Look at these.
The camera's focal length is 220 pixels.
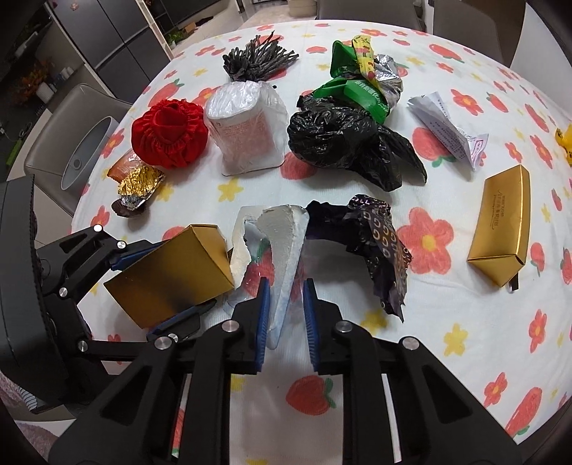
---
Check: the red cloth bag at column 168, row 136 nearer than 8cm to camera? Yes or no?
No
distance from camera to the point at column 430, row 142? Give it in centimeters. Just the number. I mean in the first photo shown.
17.7
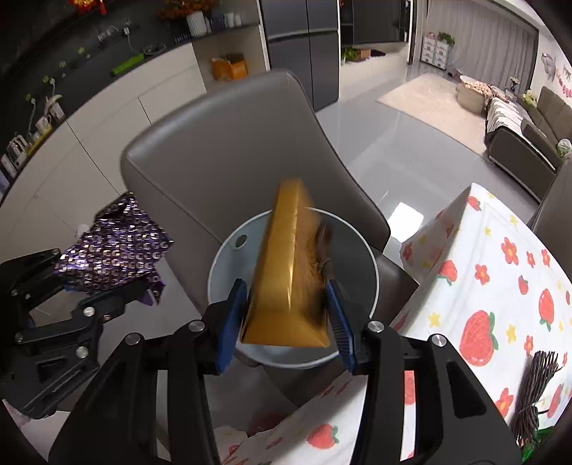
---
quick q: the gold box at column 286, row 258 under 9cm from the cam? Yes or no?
No
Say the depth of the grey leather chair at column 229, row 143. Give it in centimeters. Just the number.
36.0
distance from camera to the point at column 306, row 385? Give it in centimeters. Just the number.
40.9
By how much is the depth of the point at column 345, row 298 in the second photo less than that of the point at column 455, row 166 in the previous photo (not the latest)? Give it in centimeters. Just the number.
6.2
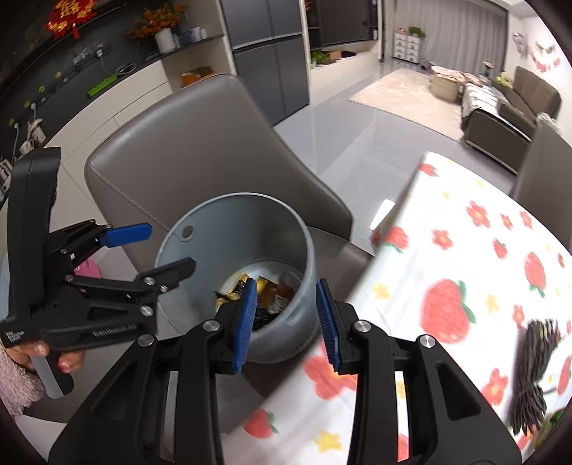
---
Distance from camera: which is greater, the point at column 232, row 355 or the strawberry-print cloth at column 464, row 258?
strawberry-print cloth at column 464, row 258
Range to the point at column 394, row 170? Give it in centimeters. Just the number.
140.1
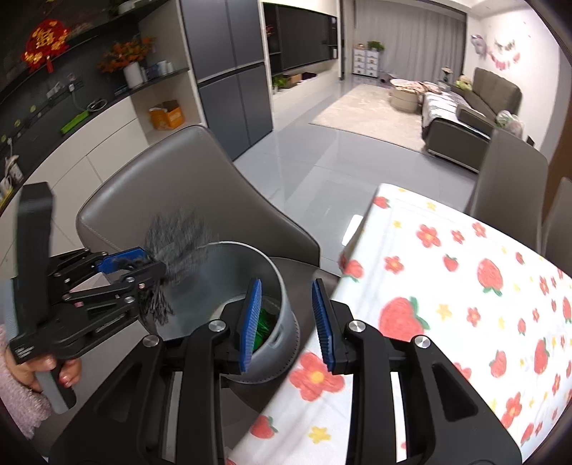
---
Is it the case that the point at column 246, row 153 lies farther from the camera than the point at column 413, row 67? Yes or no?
No
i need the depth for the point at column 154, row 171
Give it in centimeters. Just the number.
39.2
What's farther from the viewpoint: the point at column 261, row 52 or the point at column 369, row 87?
point at column 369, row 87
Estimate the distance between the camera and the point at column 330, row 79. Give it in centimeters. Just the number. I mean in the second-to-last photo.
245.4
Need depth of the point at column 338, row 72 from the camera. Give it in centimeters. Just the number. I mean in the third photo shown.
250.7
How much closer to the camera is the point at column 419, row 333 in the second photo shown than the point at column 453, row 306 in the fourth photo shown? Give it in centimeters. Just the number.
5.2
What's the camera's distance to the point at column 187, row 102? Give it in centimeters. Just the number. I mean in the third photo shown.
34.6
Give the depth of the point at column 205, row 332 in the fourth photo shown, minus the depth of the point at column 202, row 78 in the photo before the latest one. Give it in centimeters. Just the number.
-118.5
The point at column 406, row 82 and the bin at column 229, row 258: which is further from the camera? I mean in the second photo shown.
point at column 406, row 82
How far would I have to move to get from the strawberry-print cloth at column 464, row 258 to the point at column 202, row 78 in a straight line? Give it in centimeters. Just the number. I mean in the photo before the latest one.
178.2
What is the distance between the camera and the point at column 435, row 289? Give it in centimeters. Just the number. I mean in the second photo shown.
23.0
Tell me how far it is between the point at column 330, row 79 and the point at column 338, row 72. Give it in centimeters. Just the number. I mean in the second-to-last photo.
25.9
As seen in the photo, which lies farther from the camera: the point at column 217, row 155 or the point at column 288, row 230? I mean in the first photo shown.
point at column 217, row 155
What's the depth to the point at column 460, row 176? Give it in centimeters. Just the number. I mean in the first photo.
15.9
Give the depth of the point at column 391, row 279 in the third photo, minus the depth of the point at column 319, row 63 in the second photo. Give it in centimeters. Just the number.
-124.6
